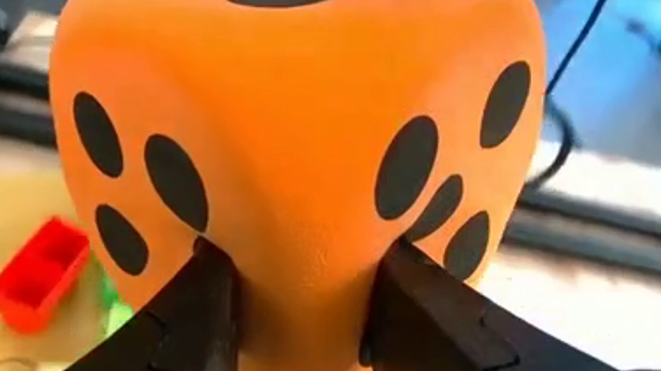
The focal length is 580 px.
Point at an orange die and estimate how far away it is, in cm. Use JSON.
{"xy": [296, 157], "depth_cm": 7.9}
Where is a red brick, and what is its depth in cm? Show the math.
Location: (36, 269)
Edges: (16, 253), (63, 295)
Apparent size = sqrt((63 - 16)**2 + (295 - 253)**2) = 63 px
Actual size ~ 3.7 cm
Depth = focal length * actual size / apparent size = 580 * 3.7 / 63 = 34.1 cm
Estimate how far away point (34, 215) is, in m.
0.372
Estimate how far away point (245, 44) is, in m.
0.080
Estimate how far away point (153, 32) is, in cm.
8.6
